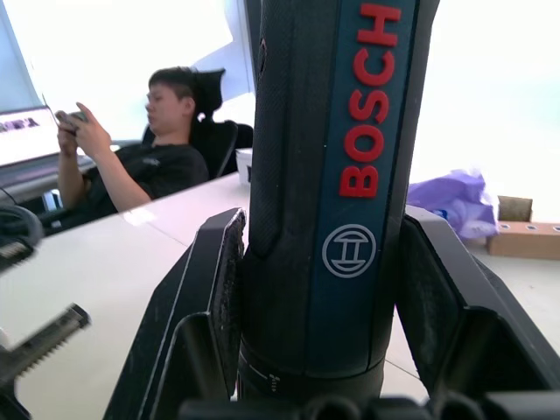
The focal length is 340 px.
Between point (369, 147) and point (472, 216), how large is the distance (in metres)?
0.416

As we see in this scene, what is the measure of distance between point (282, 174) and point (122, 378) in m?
0.044

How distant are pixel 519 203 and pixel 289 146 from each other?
475 mm

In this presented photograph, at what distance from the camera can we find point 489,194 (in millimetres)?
420

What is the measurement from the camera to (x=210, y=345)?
0.060m

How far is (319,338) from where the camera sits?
2.95 inches

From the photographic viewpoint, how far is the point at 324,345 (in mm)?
75

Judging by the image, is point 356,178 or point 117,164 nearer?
point 356,178

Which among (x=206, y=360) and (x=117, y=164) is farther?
(x=117, y=164)

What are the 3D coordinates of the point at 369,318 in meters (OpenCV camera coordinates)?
(0.020, 0.025, 0.076)

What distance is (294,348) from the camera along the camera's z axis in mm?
76

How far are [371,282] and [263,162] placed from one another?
1.34 inches

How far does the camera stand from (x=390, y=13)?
6.0 centimetres

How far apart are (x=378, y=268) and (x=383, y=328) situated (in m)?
0.017

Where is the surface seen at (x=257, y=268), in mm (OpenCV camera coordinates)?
(-5, 14, 77)

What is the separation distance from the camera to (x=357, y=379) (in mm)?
79

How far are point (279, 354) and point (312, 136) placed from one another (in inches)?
1.92

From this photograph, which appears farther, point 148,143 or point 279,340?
point 148,143

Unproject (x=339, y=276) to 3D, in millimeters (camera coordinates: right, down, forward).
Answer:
(12, 14, 71)

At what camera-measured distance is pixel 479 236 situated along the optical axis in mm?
414

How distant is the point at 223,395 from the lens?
64 mm
